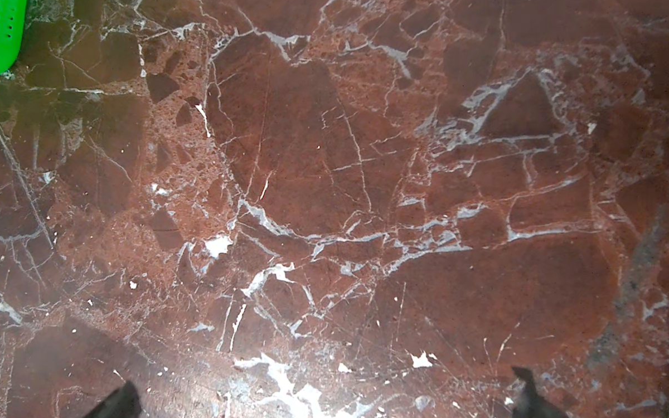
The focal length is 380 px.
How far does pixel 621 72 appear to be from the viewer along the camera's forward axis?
0.225 meters

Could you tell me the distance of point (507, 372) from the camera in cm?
23.1

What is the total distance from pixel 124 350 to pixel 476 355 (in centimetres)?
25.3

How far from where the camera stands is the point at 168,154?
29.0 centimetres

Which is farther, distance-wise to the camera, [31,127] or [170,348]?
[31,127]

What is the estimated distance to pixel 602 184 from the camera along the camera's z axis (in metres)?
0.225

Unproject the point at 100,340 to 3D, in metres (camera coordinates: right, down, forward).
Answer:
(-0.184, 0.096, 0.293)

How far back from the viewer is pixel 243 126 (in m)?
0.277

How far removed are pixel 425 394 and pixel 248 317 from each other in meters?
0.125

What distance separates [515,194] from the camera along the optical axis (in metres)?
0.234

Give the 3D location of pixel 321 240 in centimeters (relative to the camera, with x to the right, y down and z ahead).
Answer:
(-0.9, 2.0, 25.9)

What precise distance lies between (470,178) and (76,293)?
312 millimetres

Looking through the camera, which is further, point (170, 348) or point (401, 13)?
point (170, 348)

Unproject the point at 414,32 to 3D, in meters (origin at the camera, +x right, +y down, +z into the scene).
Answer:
(0.053, -0.112, 0.253)

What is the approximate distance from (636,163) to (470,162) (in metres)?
0.089

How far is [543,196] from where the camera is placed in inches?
9.10

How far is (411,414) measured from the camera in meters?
0.241

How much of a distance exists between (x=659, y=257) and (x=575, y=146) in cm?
7.1

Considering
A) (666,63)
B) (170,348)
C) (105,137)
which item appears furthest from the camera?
(105,137)

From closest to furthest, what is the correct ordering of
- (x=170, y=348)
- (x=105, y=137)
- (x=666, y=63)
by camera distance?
1. (x=666, y=63)
2. (x=170, y=348)
3. (x=105, y=137)

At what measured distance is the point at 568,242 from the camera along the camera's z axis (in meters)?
0.227

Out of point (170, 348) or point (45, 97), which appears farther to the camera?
point (45, 97)

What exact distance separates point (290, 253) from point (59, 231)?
20.5 centimetres
